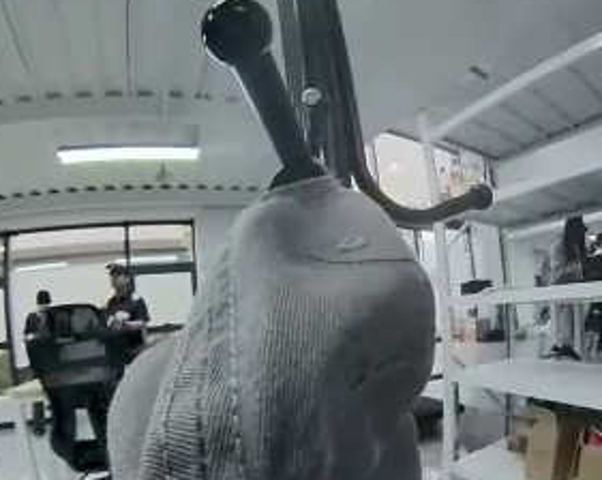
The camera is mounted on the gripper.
Tell me how far into the scene the point at x=101, y=129 sits, measured from the camera.
Options: 1.24 m | 5.91 m | 12.91 m | 2.71 m

2.71 m

Depth check: is the point at x=140, y=110 in front of the point at x=485, y=401 from the camera's point of view?
Options: Yes | No

No

What's the distance to the point at x=489, y=78 from the camera position?
Options: 4.95 m | 9.55 m | 2.56 m | 18.44 m

2.56 m

Quick one: the point at x=549, y=406 nearer the lens than the point at x=401, y=176?
Options: Yes | No

Yes

